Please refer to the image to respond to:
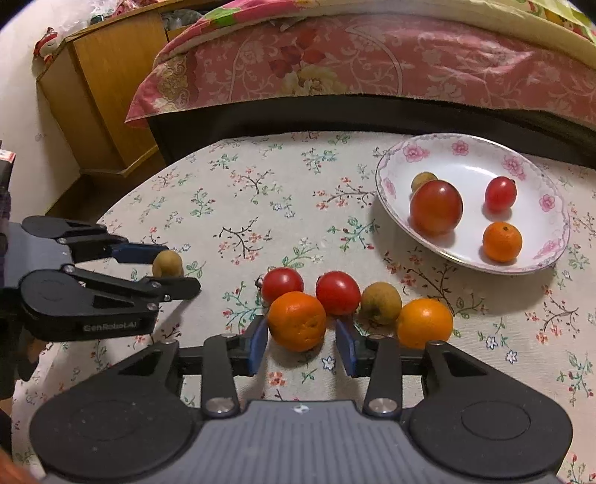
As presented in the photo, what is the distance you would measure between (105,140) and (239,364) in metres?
0.93

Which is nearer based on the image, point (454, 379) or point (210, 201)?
point (454, 379)

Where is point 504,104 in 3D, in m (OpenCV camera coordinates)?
(0.239, -0.181, 0.222)

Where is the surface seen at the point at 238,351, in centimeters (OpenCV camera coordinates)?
(-2.3, 3.4, 9.7)

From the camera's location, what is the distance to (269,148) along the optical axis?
350 millimetres

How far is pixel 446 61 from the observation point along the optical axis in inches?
8.98

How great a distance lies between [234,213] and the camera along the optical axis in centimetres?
27.7

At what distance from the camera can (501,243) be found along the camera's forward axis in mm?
161

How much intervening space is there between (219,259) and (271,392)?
0.13 meters

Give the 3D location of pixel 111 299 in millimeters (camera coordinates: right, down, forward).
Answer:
(-111, 24, 135)

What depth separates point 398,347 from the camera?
8.9 centimetres

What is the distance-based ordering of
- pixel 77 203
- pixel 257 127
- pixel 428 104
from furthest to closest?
pixel 77 203
pixel 257 127
pixel 428 104

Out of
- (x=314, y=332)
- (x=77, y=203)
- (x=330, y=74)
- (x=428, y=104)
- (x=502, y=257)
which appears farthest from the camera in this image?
(x=77, y=203)

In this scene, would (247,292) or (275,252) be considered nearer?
(247,292)

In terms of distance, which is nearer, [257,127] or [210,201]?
[210,201]

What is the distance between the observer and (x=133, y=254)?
20.2 cm

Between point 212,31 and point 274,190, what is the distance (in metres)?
0.29

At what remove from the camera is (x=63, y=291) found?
11.2 centimetres

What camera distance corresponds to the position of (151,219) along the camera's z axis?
30.1cm

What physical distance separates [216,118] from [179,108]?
0.07 m

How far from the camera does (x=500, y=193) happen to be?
0.19m

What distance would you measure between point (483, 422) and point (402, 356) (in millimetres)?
47

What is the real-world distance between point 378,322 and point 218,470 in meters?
0.15
